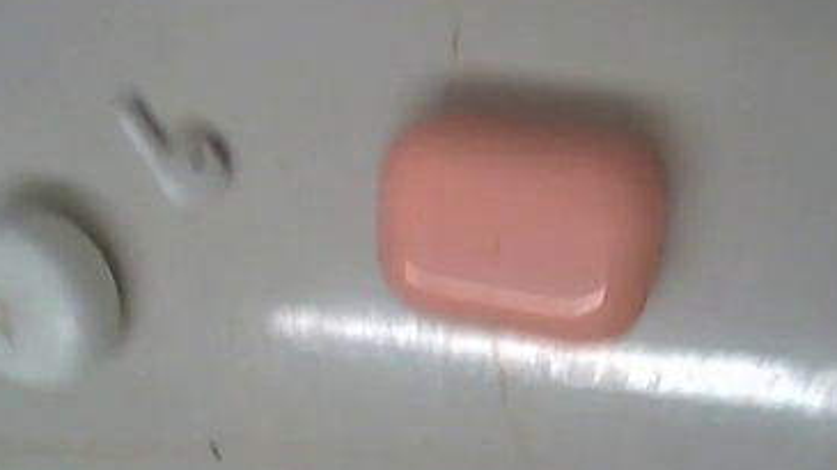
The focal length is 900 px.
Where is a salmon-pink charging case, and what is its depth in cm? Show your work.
Pixel: (523, 221)
Edges: (378, 193), (664, 248)
Span in the image = √((664 − 378)² + (248 − 193)²) = 291 px
Physical span ≈ 6.0 cm
Distance = focal length × physical span / span in the image = 900 × 6.0 / 291 = 18.6 cm
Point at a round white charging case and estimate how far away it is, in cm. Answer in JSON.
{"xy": [33, 299], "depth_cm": 23.7}
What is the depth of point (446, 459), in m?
0.225
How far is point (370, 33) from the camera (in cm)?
19.9
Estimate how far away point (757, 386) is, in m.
0.192
